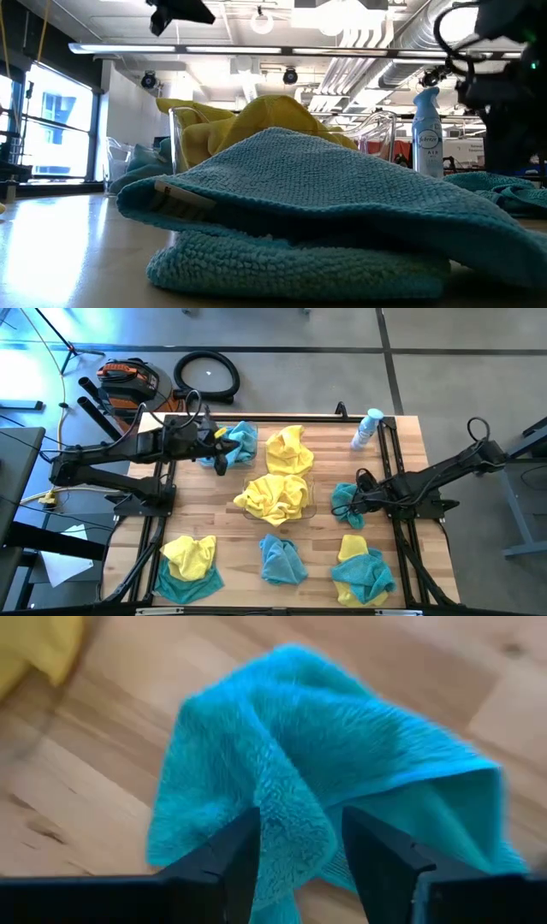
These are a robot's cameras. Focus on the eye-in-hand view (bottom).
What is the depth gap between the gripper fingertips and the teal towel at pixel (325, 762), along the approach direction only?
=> Approximately 1.9 centimeters
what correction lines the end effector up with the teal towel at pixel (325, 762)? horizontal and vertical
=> Right: 1.0 centimeters / up: 1.6 centimeters
